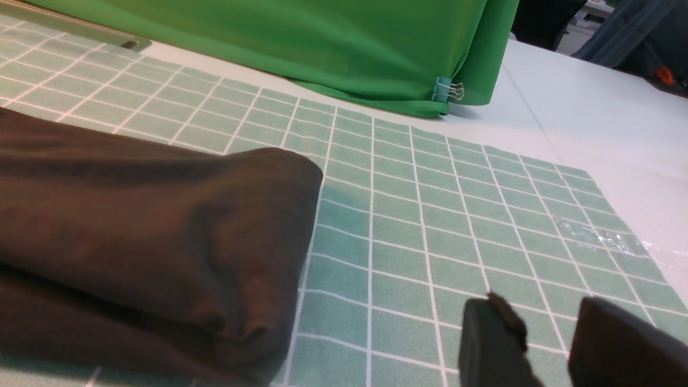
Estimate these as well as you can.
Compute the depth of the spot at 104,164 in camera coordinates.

Approx. 32.9 centimetres

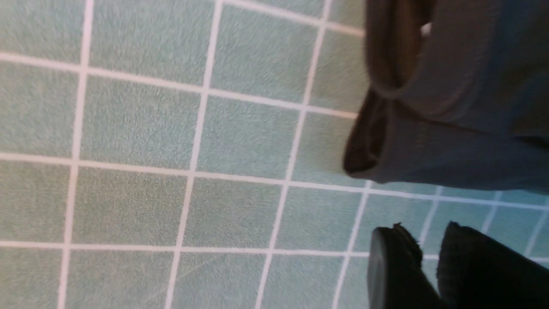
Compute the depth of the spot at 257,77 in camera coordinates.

Approx. 18.3 centimetres

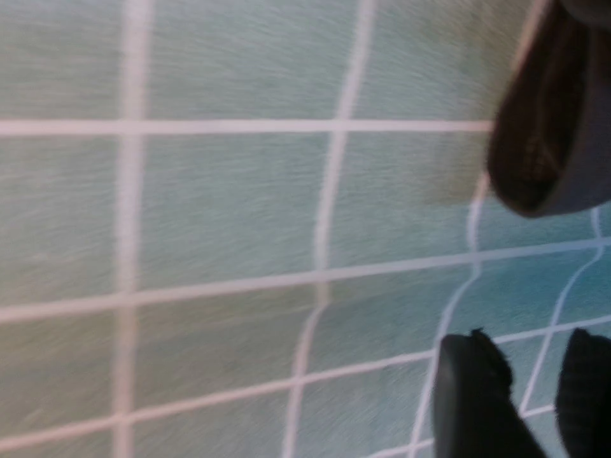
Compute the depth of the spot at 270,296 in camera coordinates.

Approx. 15.0 centimetres

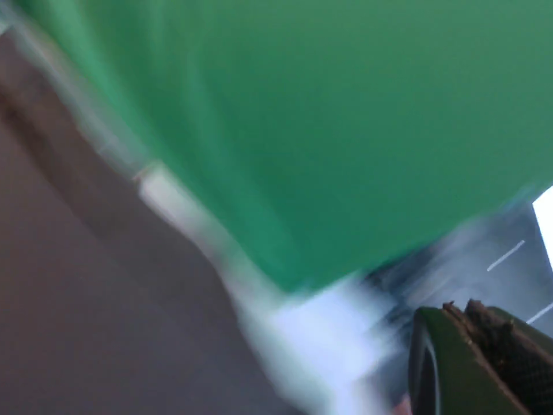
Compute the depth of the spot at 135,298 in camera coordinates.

Approx. 50.9 centimetres

